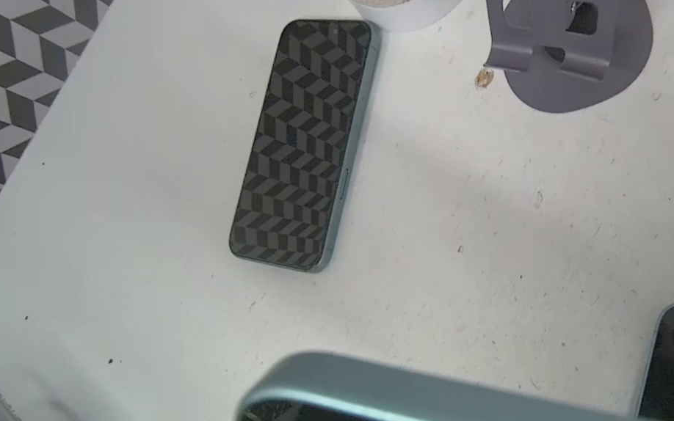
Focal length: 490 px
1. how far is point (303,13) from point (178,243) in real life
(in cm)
Going straight from point (178,243) to point (303,13) covers 16.7 cm.
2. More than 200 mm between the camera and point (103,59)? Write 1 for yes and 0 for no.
1
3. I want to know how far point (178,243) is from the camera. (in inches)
From the viewpoint of this photo, point (178,243) is 14.4 in away.
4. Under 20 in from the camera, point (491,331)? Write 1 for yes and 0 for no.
1
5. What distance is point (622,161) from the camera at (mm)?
Along the camera's viewing axis, point (622,161) is 216 mm out.
